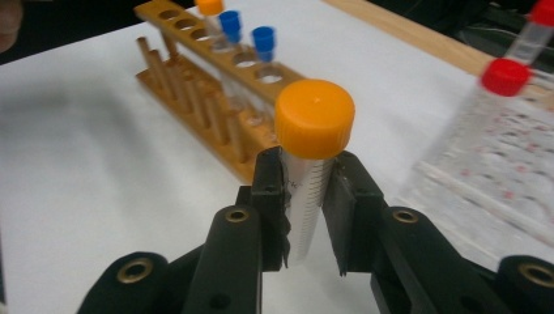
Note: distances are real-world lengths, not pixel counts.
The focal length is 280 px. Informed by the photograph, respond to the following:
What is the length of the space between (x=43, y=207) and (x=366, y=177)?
0.950 ft

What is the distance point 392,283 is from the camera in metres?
0.071

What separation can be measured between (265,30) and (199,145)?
14.4 centimetres

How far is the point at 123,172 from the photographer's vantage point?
27.2cm

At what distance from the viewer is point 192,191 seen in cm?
25.6

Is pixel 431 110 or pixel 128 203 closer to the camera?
pixel 128 203

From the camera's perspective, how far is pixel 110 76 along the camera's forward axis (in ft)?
1.220

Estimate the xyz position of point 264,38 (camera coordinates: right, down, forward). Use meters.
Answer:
(-0.007, -0.078, 0.185)

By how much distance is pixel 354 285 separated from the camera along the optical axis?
0.201 m

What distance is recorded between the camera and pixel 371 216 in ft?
0.245

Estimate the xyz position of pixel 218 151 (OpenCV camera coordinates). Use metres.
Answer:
(-0.053, -0.006, 0.266)

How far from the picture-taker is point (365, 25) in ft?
1.418

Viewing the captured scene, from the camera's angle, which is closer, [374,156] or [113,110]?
[374,156]

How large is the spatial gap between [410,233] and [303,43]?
386 mm

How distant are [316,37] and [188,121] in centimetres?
23.8

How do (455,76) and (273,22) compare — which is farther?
(273,22)

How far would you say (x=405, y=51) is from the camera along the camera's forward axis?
0.385 metres

